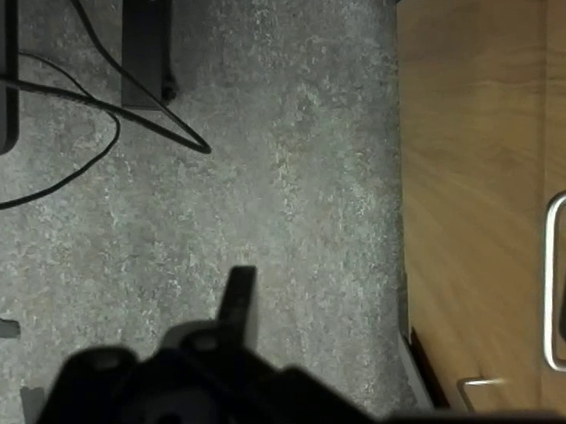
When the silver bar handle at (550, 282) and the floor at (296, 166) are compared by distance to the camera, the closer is the silver bar handle.
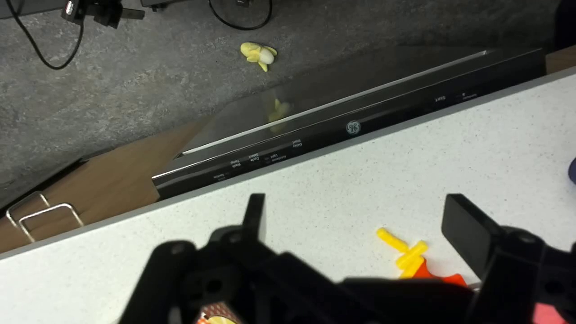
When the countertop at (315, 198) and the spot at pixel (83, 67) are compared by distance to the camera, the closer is the countertop at (315, 198).
